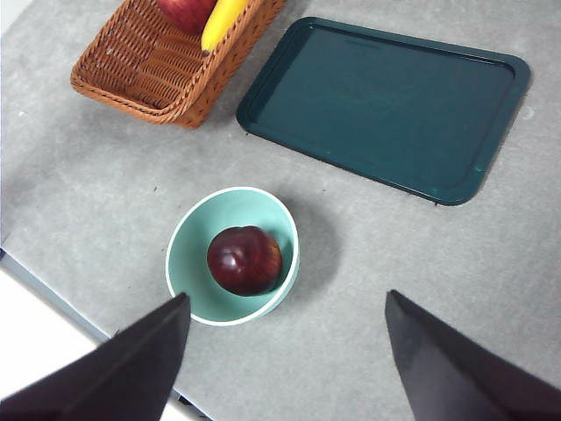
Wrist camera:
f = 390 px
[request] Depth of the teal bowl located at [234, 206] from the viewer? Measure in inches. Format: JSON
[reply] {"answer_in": 15.3}
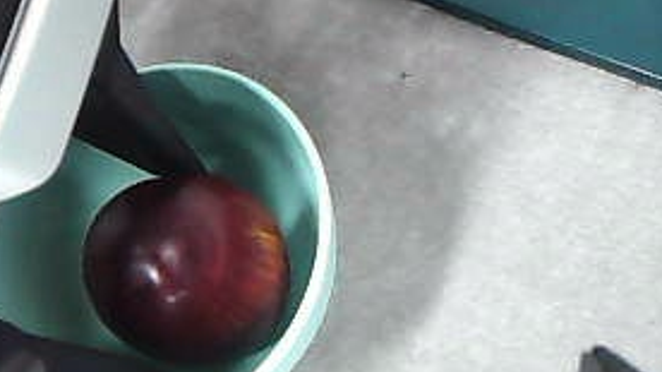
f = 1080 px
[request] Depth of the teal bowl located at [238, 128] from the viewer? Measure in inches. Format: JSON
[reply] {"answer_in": 14.8}
